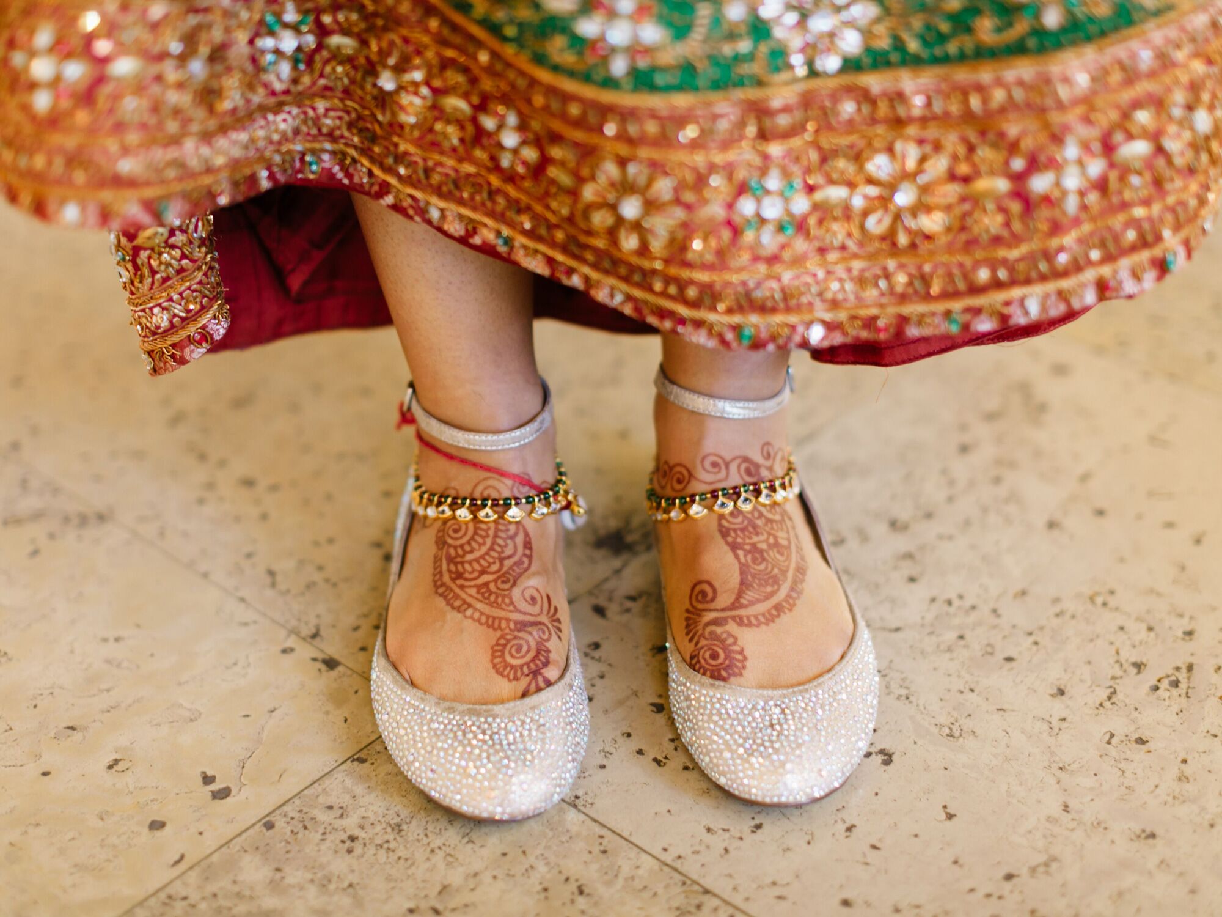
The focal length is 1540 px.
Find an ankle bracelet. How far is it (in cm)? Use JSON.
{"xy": [498, 504], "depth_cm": 65.3}
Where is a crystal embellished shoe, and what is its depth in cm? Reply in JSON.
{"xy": [481, 733], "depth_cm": 60.1}
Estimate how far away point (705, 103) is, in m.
0.50
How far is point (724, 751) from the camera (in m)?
0.61
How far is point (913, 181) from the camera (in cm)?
51.2
